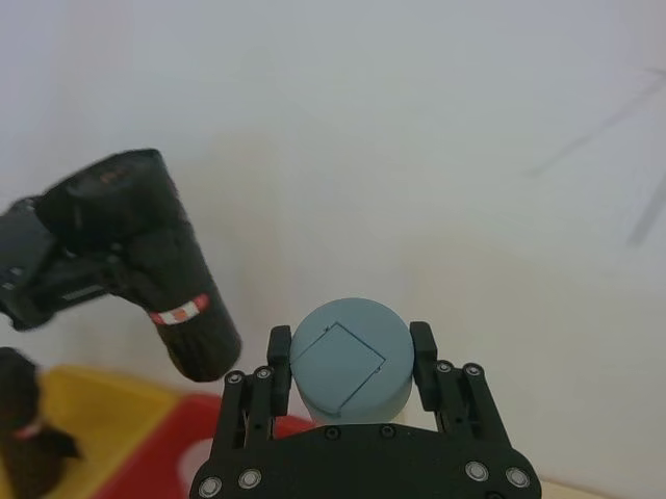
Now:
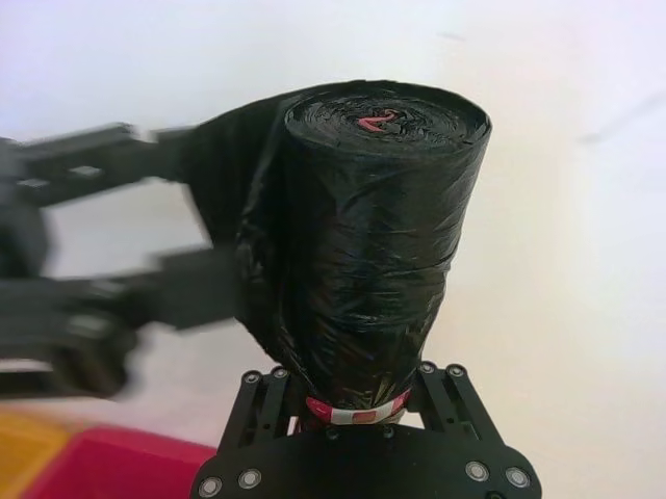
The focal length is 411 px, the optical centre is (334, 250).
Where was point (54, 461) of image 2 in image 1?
[168, 413]
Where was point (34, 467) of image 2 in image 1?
[156, 416]
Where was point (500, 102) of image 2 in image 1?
[467, 152]
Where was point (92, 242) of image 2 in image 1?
hidden
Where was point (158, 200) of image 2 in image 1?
[235, 227]
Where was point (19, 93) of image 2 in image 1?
hidden
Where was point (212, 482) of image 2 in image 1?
on the gripper
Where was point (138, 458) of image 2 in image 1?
hidden
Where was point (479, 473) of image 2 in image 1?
on the gripper
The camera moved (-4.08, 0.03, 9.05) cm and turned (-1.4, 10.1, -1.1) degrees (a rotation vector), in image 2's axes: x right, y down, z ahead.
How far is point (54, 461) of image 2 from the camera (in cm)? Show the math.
Match in image 1: (168, 413)
Lens distortion: small
Without the rotation = (168, 413) rotated by (1.4, -10.1, 1.1) degrees = (75, 412)
Shift in y = 412 - 461 = -49 px
Pixels from centre = 412 - 250 = 162 px
Depth = (focal length × move down - pixels from centre × move ahead) / shift = (411 × 0.03 - 162 × 9.05) / (-49) = (12.33 - 1466.1) / (-49) = -1453.77 / (-49) = 29.7 cm
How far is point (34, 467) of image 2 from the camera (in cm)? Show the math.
Match in image 1: (156, 416)
Lens distortion: small
Without the rotation = (156, 416) rotated by (1.4, -10.1, 1.1) degrees = (61, 416)
Shift in y = 416 - 467 = -51 px
Pixels from centre = 416 - 250 = 166 px
Depth = (focal length × move down - pixels from centre × move ahead) / shift = (411 × 0.03 - 166 × 9.05) / (-51) = (12.33 - 1502.3) / (-51) = -1489.97 / (-51) = 29.2 cm
